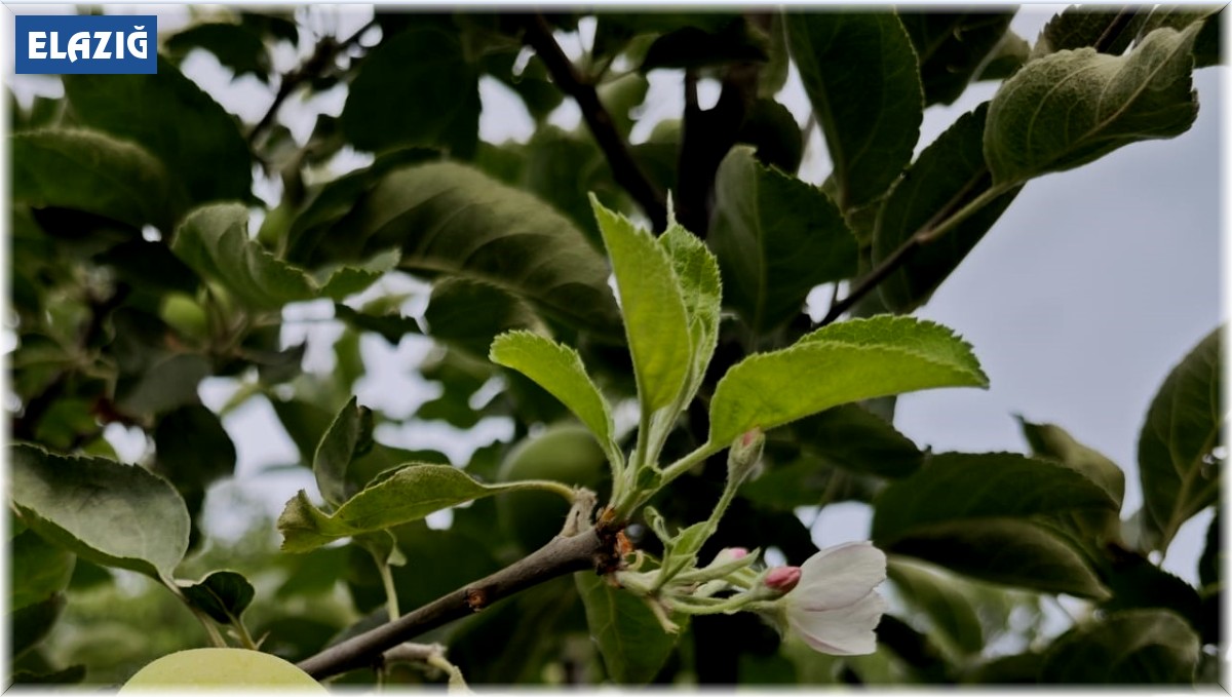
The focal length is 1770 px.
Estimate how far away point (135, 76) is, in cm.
49.7
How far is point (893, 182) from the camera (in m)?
0.468
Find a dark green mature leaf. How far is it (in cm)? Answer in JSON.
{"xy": [480, 239], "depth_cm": 48.2}
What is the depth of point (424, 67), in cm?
53.3
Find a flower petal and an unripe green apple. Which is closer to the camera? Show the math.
Flower petal: at (839, 577), depth ≈ 33.4 cm
Unripe green apple: at (547, 463), depth ≈ 52.4 cm
Comparison: 33.4 < 52.4
Answer: flower petal
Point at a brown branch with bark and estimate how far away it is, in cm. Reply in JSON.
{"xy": [466, 603], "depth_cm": 34.4}
